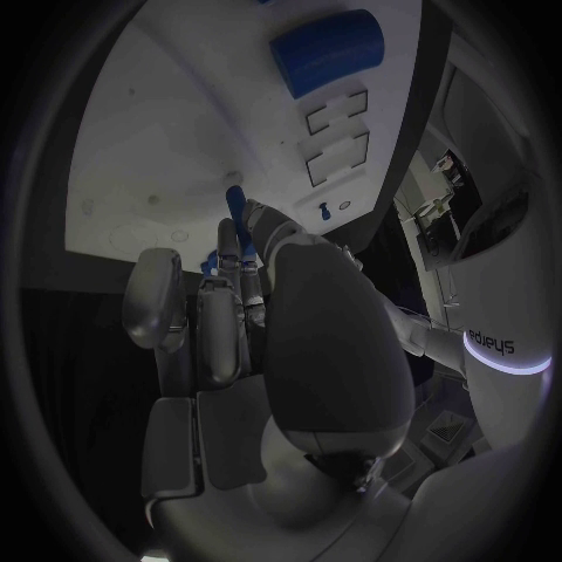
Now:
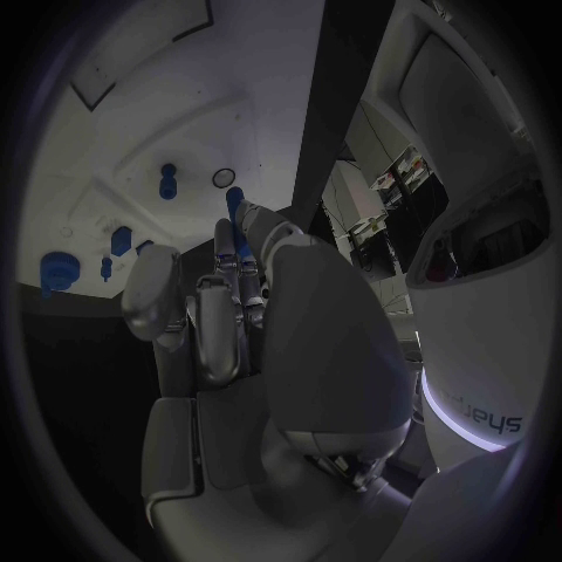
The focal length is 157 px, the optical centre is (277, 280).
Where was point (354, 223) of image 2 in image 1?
[419, 205]
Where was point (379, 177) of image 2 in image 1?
[439, 160]
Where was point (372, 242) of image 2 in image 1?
[439, 225]
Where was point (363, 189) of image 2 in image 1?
[426, 172]
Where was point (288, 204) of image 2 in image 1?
[372, 210]
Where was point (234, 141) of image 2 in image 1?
[355, 189]
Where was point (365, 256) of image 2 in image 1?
[432, 240]
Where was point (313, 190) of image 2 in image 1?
[387, 199]
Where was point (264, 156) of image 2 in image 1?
[364, 190]
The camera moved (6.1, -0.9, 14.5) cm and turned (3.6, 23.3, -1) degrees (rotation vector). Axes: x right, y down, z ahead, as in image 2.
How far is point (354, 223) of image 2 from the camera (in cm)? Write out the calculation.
In image 1: (419, 205)
Lens distortion: too large to triangulate
Estimated depth ~ 138.0 cm
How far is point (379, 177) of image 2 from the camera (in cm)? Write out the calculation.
In image 1: (439, 160)
Lens distortion: too large to triangulate
Estimated depth ~ 77.0 cm
